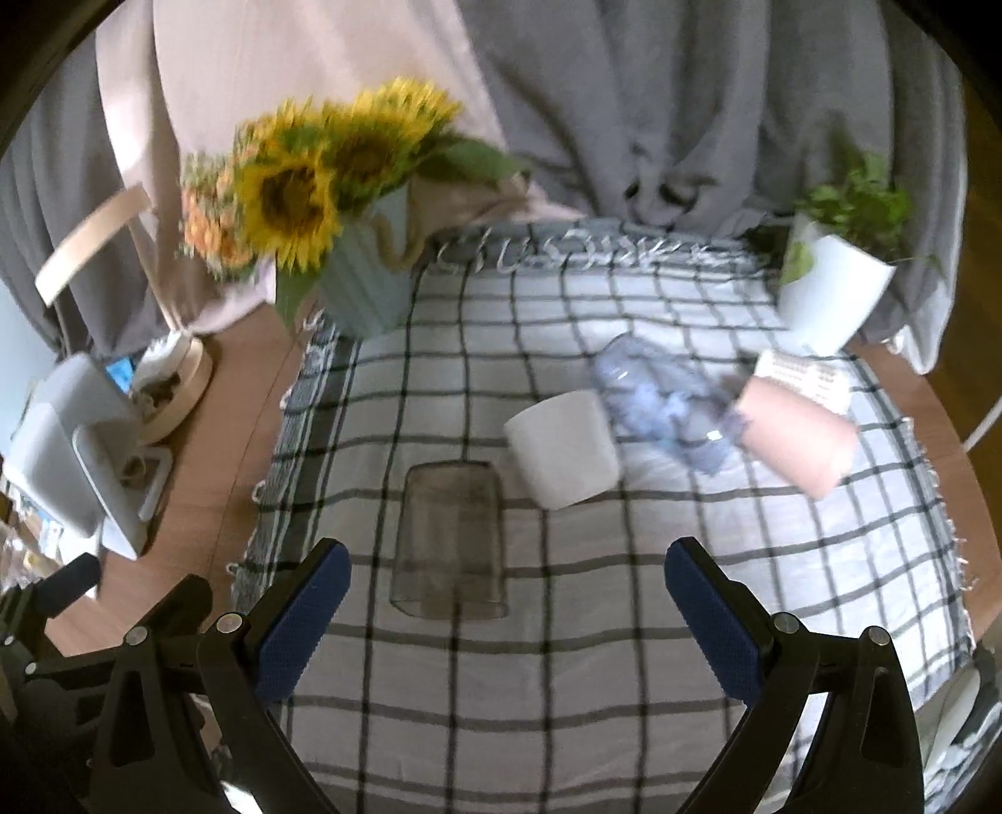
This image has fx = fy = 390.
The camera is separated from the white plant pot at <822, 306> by 31.4cm.
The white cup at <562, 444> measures 6.2cm across.
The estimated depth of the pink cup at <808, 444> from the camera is 22.5cm.
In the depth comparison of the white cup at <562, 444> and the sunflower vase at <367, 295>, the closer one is the white cup.
